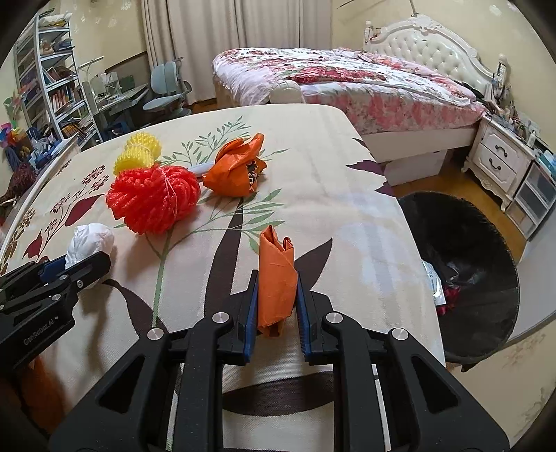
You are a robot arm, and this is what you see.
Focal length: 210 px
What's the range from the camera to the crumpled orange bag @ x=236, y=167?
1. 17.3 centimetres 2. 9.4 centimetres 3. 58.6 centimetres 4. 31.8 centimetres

1. 17.3 centimetres

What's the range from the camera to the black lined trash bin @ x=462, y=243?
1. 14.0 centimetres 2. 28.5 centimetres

2. 28.5 centimetres

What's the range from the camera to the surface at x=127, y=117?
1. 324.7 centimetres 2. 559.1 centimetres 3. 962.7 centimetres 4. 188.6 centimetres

4. 188.6 centimetres

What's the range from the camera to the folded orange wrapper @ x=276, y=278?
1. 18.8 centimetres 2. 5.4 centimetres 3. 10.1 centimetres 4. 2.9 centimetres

3. 10.1 centimetres

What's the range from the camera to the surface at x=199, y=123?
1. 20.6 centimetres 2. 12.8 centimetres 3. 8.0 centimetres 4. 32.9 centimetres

4. 32.9 centimetres

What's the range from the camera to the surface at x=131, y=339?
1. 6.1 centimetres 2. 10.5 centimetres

2. 10.5 centimetres

